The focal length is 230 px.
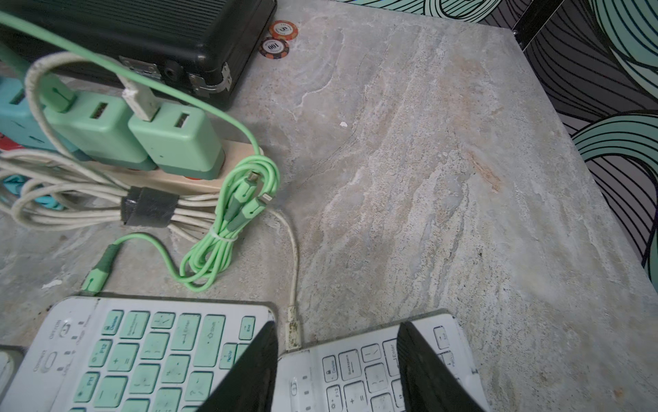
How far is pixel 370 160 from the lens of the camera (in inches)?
10.15

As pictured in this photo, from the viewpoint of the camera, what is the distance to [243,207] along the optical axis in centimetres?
15.5

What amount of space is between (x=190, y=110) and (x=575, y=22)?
0.566 m

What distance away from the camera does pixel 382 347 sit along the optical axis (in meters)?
0.178

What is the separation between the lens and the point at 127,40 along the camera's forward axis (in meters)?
0.197

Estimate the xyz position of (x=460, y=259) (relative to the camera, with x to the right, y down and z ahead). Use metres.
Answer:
(0.121, 0.050, 0.224)

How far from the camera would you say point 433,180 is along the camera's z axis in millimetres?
260

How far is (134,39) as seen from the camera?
0.646 feet

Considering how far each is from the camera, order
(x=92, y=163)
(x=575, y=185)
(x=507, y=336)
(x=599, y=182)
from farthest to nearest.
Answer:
(x=599, y=182) → (x=575, y=185) → (x=507, y=336) → (x=92, y=163)

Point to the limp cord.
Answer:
(295, 257)

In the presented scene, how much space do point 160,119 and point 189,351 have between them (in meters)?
0.146

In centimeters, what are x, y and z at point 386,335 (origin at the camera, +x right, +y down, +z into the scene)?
(4.0, 9.6, 18.2)

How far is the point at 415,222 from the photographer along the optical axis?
234 millimetres

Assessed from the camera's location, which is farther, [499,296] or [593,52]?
[593,52]

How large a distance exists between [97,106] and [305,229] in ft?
0.526

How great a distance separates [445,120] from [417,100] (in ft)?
0.144

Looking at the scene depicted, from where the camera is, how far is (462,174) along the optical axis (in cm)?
27.1

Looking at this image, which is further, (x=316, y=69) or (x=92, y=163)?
(x=316, y=69)
